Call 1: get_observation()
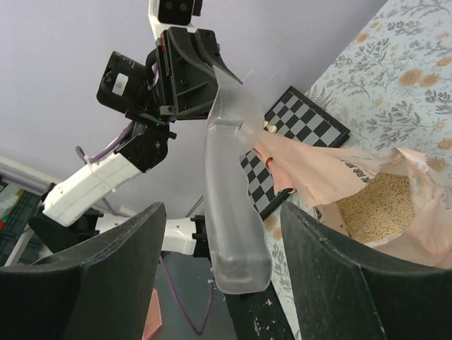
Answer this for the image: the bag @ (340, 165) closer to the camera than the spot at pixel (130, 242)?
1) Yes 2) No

2)

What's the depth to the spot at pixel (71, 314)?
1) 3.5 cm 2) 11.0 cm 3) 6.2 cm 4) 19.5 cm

3)

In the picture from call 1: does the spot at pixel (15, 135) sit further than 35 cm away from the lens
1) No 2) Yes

2)

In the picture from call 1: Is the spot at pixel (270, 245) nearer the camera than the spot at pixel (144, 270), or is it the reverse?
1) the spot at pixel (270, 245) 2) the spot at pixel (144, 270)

2)

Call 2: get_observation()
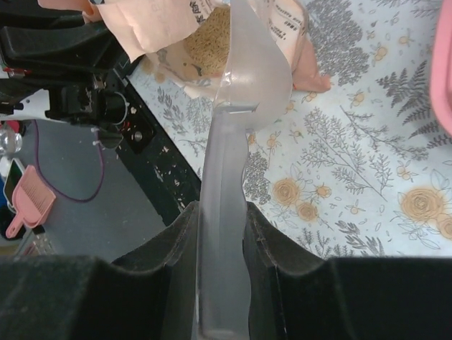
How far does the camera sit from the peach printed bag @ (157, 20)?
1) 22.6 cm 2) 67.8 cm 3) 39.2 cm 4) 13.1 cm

1)

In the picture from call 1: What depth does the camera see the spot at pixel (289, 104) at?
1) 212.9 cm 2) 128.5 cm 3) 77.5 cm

3)

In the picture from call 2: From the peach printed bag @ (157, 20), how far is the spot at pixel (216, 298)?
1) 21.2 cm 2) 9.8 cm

1)

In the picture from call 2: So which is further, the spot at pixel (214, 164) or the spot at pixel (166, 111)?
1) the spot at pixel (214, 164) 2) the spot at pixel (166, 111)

2)

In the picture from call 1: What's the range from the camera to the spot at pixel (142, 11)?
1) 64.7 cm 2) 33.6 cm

1)

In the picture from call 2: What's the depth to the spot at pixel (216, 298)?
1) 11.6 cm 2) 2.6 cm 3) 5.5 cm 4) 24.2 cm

1)

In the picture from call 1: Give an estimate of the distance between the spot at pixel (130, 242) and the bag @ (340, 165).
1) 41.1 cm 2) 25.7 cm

2)

